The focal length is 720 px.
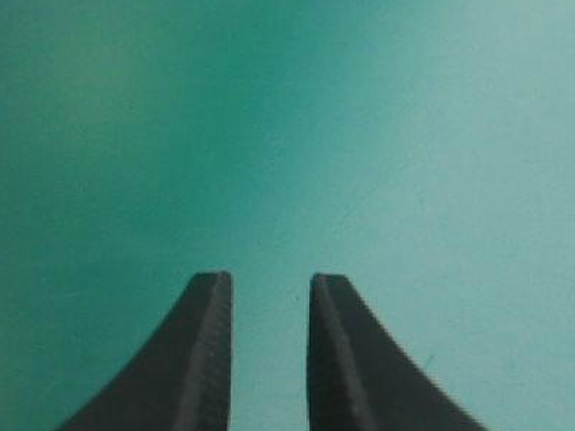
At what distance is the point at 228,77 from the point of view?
1.330 ft

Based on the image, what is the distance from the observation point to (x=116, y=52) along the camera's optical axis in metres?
0.415

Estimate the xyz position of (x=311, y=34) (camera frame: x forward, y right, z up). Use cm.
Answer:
(41.8, 1.4, 10.8)

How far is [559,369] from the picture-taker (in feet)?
1.105

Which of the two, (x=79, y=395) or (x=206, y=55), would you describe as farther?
(x=206, y=55)

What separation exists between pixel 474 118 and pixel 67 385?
0.246m

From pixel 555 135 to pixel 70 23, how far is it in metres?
0.287

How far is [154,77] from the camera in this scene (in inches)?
16.01

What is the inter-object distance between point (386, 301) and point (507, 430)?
73 mm

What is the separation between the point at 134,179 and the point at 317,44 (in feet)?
0.436

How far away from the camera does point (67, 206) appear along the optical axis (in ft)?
1.224

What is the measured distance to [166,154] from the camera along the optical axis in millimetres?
385

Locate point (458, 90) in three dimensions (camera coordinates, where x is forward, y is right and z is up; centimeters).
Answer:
(39.9, 9.5, 7.0)

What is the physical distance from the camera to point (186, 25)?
16.63 inches

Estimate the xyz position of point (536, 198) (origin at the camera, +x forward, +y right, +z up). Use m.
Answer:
(0.371, 0.126, 0.009)

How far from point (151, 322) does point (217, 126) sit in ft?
0.367

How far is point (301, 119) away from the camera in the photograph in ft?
1.288

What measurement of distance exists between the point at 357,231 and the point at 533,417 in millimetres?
112

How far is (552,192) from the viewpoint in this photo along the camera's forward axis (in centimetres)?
37.2

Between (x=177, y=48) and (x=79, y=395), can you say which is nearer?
(x=79, y=395)
